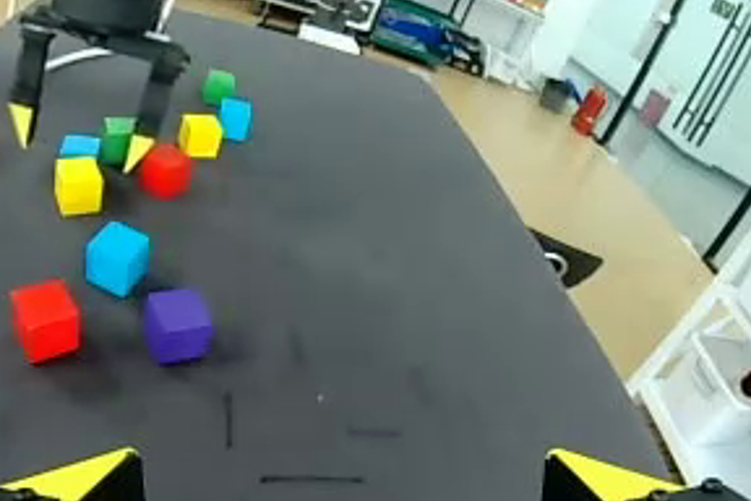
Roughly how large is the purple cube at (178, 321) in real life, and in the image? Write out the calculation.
Actual size ≈ 3.9 cm
Opposite edges: (178, 290), (178, 361)
Size in the image = 361 - 290 = 71 px
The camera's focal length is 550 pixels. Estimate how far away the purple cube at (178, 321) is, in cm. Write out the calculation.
Depth = focal length * actual size / size in the image = 550 * 3.9 / 71 = 30.2 cm
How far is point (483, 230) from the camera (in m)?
0.554
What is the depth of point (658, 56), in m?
3.791
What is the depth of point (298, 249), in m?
0.425
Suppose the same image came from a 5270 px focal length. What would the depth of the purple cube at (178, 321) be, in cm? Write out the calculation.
Depth = focal length * actual size / size in the image = 5270 * 3.9 / 71 = 289.5 cm
